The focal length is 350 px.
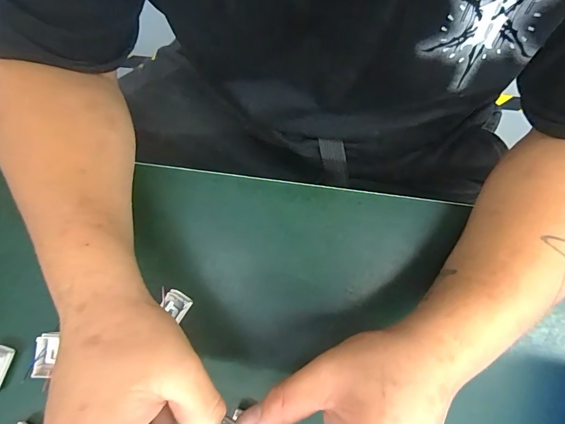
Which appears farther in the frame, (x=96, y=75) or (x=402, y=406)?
(x=96, y=75)

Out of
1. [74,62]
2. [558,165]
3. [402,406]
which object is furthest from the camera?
[74,62]

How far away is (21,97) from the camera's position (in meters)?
0.262

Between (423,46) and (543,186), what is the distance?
0.125 m

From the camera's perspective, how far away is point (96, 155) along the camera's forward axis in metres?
0.268

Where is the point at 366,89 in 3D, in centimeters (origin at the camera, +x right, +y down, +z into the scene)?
(7.1, -10.3, 29.3)

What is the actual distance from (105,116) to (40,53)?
6.3 centimetres

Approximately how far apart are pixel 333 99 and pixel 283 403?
9.81 inches

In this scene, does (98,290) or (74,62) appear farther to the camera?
(74,62)

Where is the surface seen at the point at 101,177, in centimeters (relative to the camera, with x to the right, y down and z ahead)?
(-13.4, -2.5, 26.5)

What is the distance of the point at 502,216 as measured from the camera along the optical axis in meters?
0.238

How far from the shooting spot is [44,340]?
0.974 feet

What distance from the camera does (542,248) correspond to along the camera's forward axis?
0.216 m

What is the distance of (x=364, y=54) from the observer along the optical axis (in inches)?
10.16

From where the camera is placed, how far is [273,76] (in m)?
0.316

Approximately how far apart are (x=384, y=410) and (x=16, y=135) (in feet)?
0.977

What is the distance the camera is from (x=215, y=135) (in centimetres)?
42.5

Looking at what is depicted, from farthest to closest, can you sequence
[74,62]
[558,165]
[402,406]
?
[74,62]
[558,165]
[402,406]

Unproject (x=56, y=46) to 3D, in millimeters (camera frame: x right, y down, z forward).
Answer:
(-172, -126, 275)

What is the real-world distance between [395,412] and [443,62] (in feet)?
0.709

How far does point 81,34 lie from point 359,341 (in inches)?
11.77

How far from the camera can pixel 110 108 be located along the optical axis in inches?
11.67

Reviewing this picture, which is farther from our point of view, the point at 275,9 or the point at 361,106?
the point at 361,106
